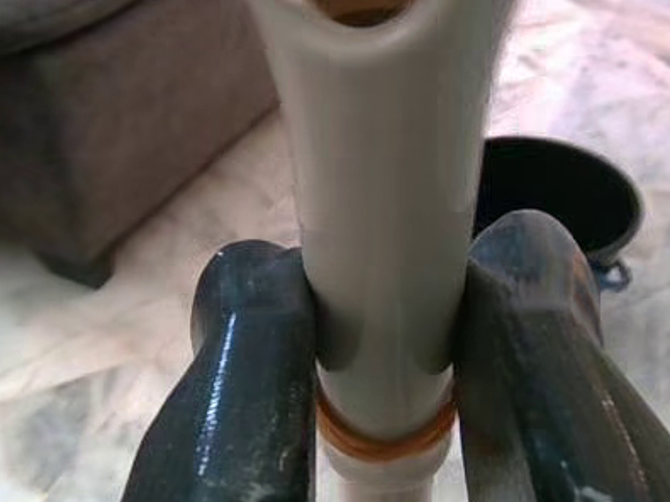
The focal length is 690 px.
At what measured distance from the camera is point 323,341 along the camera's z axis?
0.094 m

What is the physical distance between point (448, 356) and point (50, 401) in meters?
1.062

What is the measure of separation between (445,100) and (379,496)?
0.263 feet

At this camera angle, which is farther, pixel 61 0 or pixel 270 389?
pixel 61 0

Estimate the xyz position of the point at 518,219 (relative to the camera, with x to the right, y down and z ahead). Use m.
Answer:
(0.027, -0.005, 0.102)

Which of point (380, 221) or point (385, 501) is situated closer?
point (380, 221)

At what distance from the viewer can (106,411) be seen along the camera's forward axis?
3.347 ft

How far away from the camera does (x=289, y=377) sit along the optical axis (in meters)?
0.070

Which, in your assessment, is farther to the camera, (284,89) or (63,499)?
(63,499)

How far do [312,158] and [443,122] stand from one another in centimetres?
1.4

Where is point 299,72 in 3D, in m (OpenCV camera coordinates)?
(-0.003, -0.017, 0.064)

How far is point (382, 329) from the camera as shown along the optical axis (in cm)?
8.7

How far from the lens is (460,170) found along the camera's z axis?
7.3 cm

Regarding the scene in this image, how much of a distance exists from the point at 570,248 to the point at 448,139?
0.034 metres

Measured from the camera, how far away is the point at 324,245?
0.264 ft

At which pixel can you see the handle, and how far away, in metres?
[377,206], 0.072 metres

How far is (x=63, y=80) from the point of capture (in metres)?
0.912

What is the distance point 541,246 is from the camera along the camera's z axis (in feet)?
0.298
